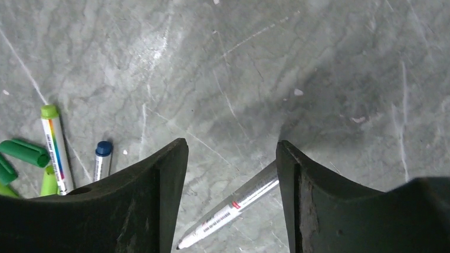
Prompt: Looking through the camera, which side of the pen at (263,182) does the bright green cap at (48,109) not sit on, left or right?
Response: Right

Prompt: If you stuck a marker halfway between the bright green cap at (48,109) and the pen at (263,182), which side of the marker would the pen at (263,182) be on, right or left?
Response: Right

